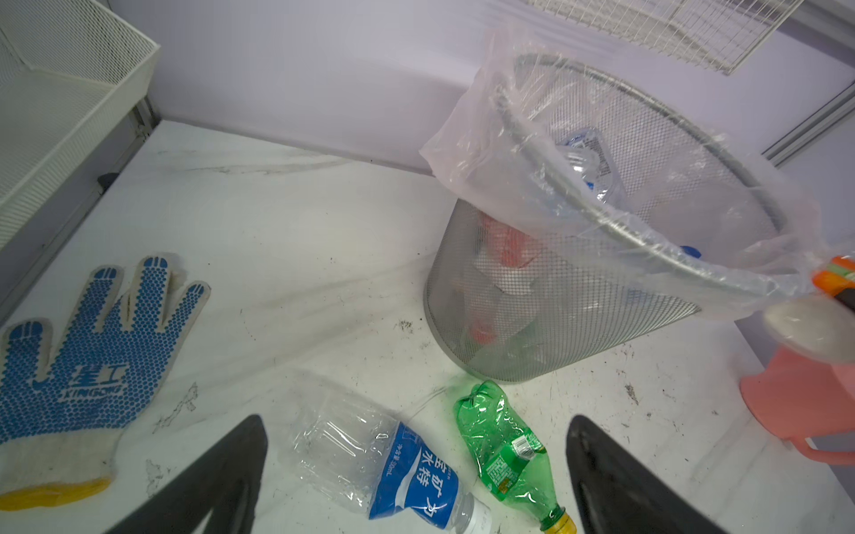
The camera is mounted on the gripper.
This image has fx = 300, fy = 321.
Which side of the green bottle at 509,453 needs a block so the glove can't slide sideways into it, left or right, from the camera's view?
left
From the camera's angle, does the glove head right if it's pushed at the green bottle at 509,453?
yes
